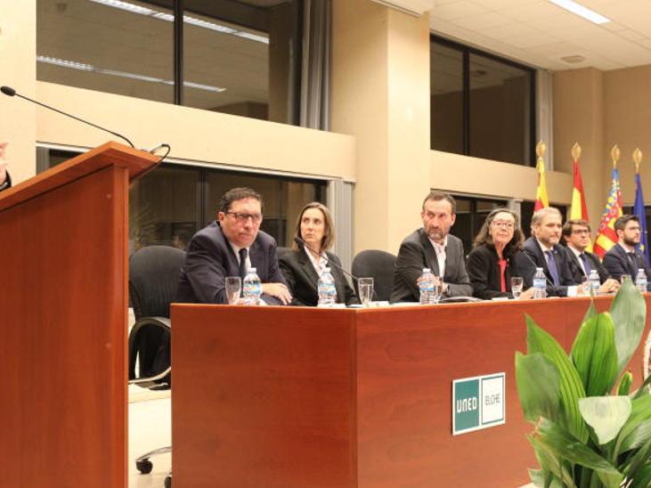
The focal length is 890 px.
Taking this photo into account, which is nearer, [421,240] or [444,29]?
[421,240]

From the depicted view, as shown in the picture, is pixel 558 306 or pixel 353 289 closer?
pixel 558 306

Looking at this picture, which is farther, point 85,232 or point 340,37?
point 340,37

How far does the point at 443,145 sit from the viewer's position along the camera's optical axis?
9.60 m

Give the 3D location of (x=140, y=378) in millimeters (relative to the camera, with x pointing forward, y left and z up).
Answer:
(3164, 663, -480)

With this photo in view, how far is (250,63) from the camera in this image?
303 inches

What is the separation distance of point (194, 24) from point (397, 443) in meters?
5.28

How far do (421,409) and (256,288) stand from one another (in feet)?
2.19

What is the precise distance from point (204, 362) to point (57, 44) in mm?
4085

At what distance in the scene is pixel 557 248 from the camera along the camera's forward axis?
17.5ft

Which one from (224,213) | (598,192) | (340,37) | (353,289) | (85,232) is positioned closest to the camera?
(85,232)

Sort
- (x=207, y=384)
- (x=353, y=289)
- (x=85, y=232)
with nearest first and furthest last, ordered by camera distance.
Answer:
(x=85, y=232) → (x=207, y=384) → (x=353, y=289)

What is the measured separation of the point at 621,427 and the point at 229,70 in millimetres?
6796

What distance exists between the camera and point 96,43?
21.0 feet

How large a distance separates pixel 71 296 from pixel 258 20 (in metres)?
6.49

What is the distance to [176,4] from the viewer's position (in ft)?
22.8

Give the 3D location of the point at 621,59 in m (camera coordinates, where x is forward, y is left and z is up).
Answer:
(10.09, -3.27, 2.05)

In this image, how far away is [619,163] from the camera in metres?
10.7

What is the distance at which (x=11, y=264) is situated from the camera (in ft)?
5.71

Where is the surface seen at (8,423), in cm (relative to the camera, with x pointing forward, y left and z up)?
(174, 63, -36)

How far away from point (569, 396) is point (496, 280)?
3.67 m

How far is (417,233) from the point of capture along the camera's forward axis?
14.7ft

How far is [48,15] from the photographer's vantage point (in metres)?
6.16
